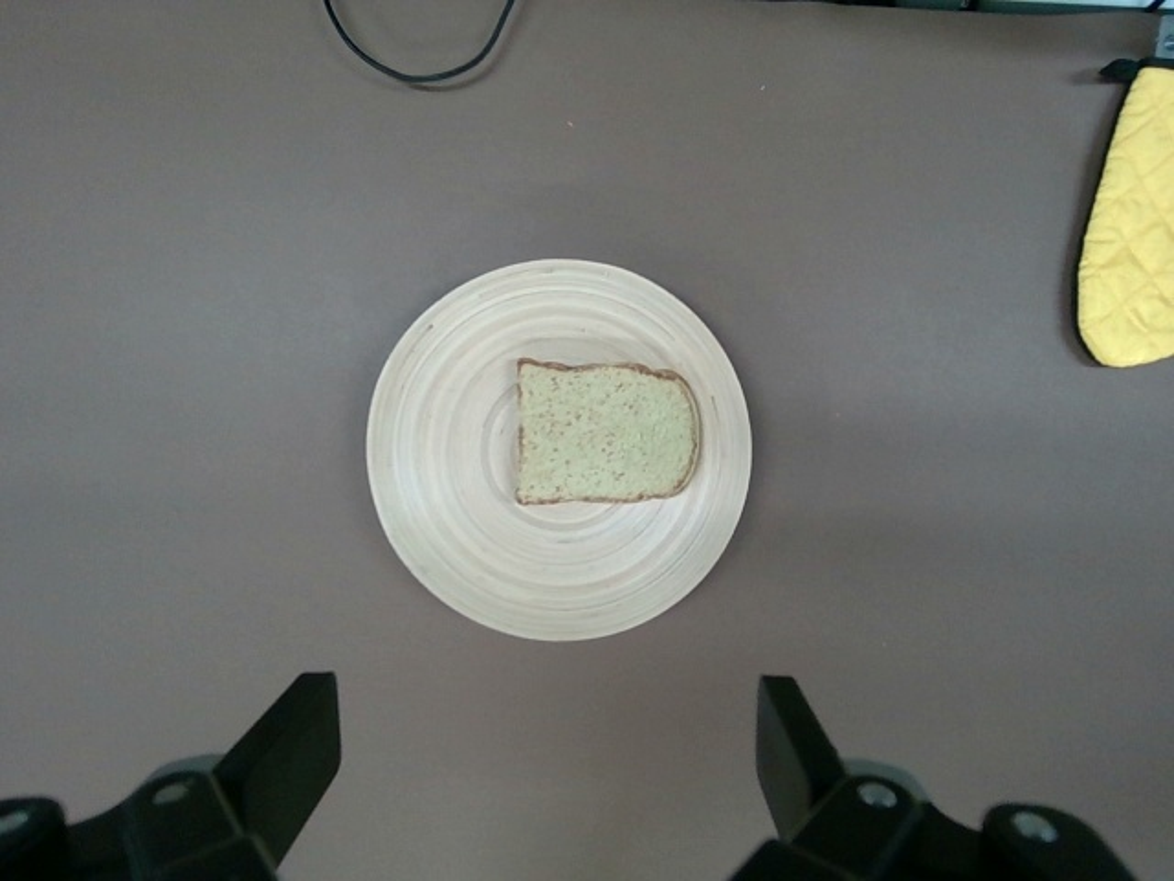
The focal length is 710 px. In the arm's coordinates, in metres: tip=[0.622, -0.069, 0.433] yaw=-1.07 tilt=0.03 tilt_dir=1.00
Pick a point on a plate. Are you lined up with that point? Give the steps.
Plate: pixel (580, 569)
Going straight down, the gripper lands at: (587, 494)
Offset right in the image ~ -0.007 m
Offset up in the image ~ -0.063 m
Image right, in the arm's axes = (cos(yaw), sin(yaw)) = (cos(-1.07), sin(-1.07)) = (0.480, -0.877)
Image up, in the arm's axes = (-sin(yaw), cos(yaw)) = (0.877, 0.480)
Move = offset right * image right + offset up * image up = -0.007 * (0.480, -0.877) + (-0.063) * (0.877, 0.480) = (-0.059, -0.024) m
Target = tip + move = (0.622, -0.069) + (-0.059, -0.024) = (0.563, -0.093) m
Distance to move = sqrt((-0.059)**2 + (-0.024)**2) = 0.064 m
Lined up (within 0.02 m)? 0.064 >= 0.02, so no
